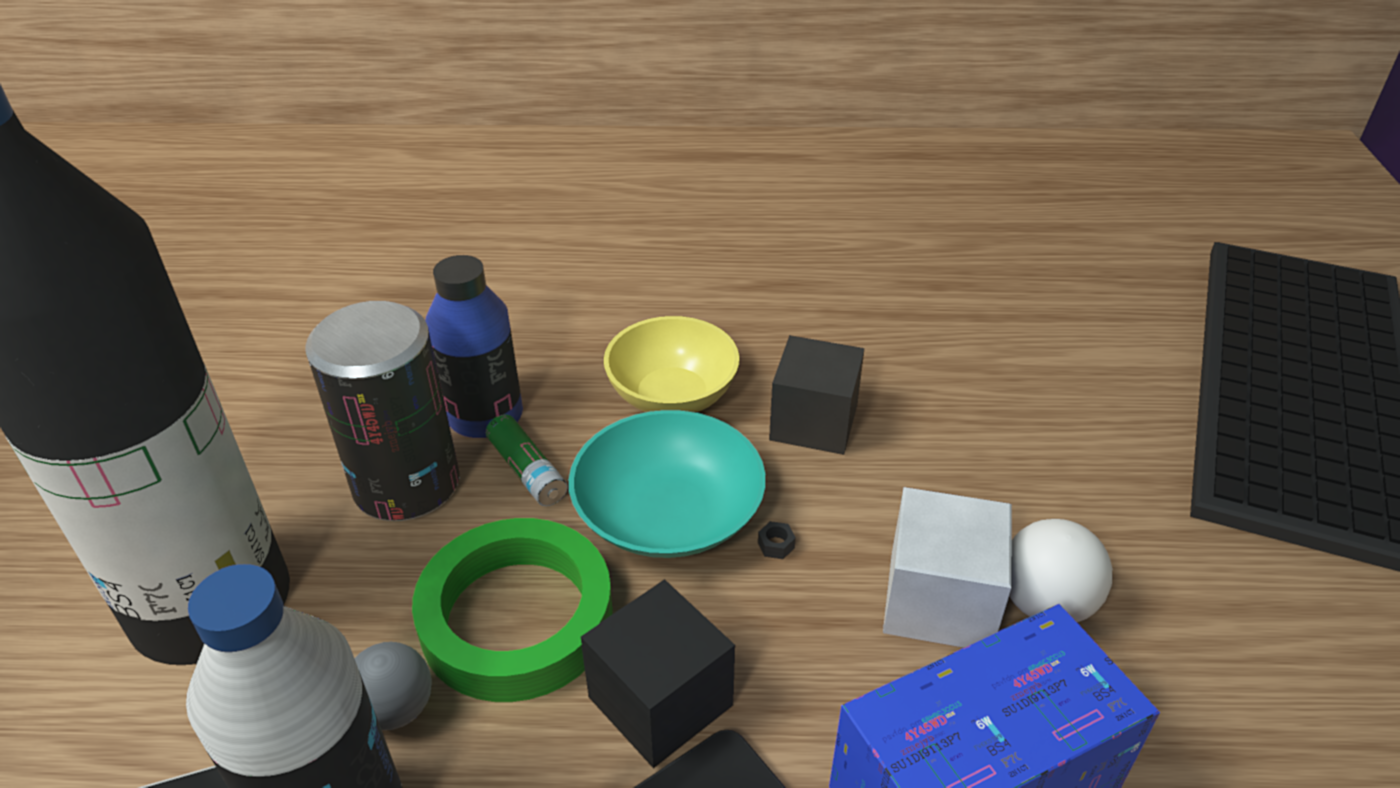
### How much further from the camera does the can at <385, 408> appear to be than the block at <659, 671> (centimeters)?
7.8 centimetres behind.

### How much further from the camera does the spot at pixel <499, 312> appear to be than the spot at pixel <581, 666> (centimeters)?
9.5 centimetres behind.

### How much further from the camera does the spot at pixel <709, 457> appear to be than the spot at pixel <239, 505> (centimeters)?
12.7 centimetres behind.

### How much further from the camera does the spot at pixel <1331, 268> appear to be than the bottle at <279, 692> (centimeters)?
41.7 centimetres behind.

### Estimate how far the bottle at <279, 692> lies from the can at <385, 408> in the physical scene. Use centimeters.
Just about 21.2 centimetres.

